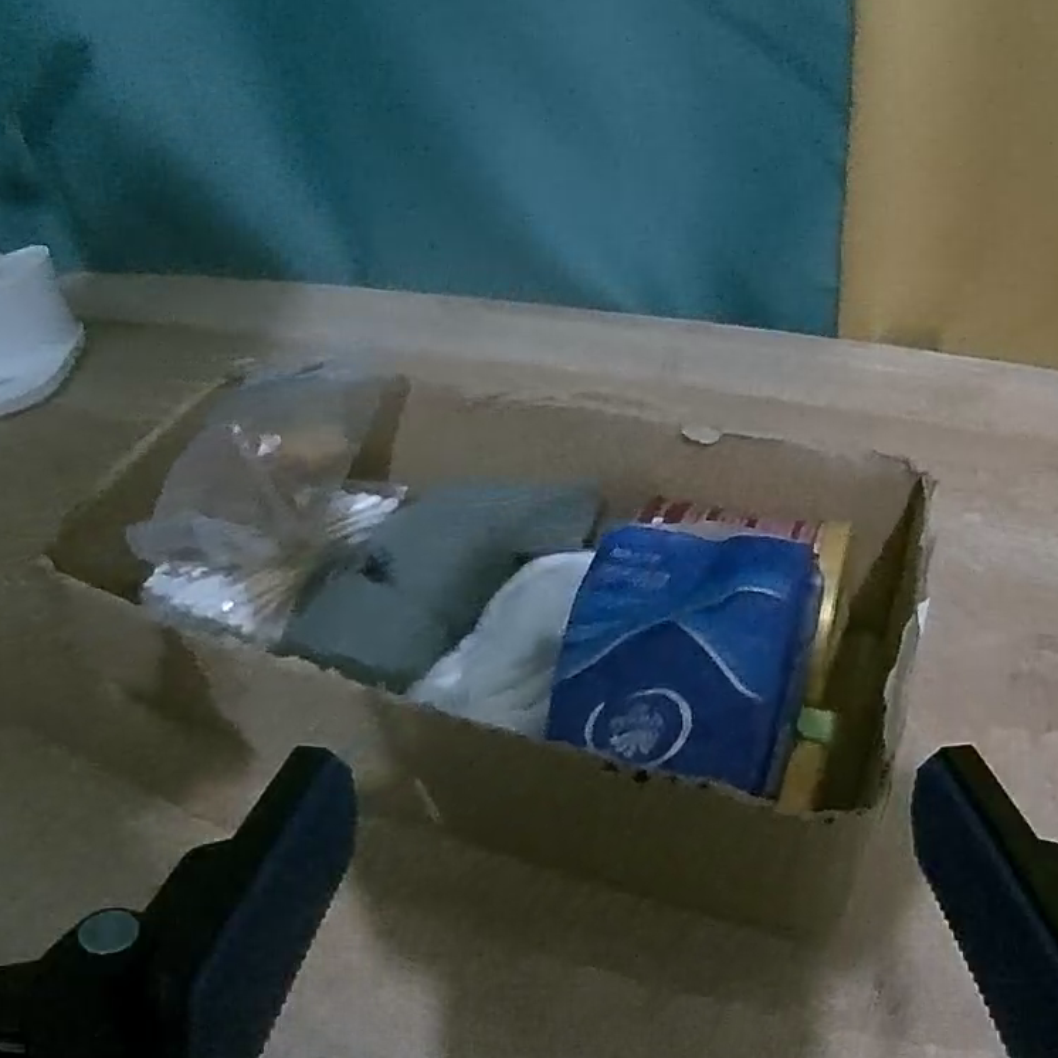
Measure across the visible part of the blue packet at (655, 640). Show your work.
Real size ≈ 5.9 cm
Opposite edges: (567, 622), (803, 672)
Size in pixels = √((803 - 567)² + (672 - 622)²) = 241 px
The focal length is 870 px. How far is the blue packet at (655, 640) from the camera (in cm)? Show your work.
Distance = focal length · real size / size in pixels = 870 · 5.9 / 241 = 21.3 cm
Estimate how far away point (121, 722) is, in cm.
25.8
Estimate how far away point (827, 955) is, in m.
0.197
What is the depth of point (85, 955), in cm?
6.4
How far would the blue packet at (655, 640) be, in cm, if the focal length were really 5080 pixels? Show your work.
Distance = focal length · real size / size in pixels = 5080 · 5.9 / 241 = 124.4 cm
